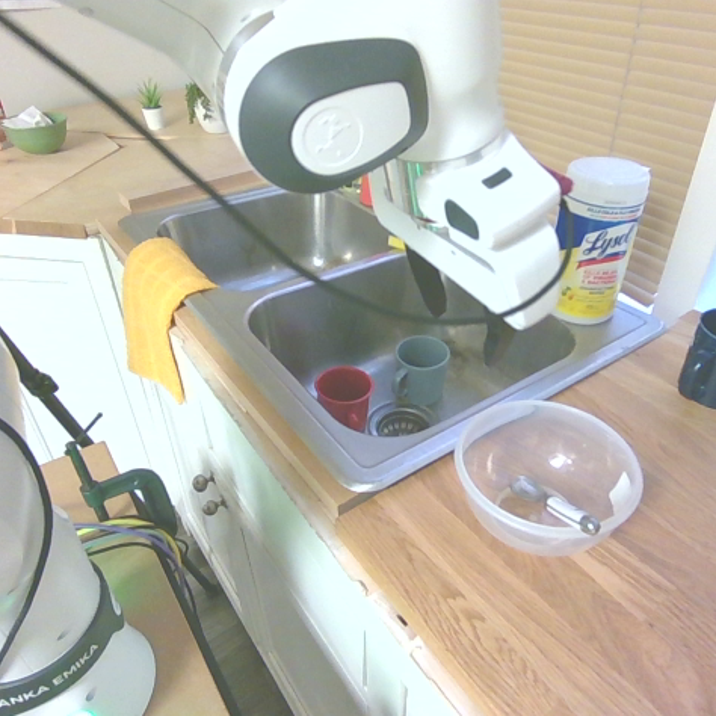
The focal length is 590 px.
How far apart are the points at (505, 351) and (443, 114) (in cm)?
22.9
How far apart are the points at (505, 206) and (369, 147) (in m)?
0.097
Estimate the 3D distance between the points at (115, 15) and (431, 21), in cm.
18.9
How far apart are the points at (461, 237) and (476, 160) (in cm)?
5.1
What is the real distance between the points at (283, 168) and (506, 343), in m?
0.262
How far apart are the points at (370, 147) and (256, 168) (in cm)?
6.6
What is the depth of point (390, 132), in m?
0.331
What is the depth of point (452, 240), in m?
0.449
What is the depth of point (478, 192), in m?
0.378
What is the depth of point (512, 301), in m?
0.406
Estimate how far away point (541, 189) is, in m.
0.378
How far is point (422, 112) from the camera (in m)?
0.336
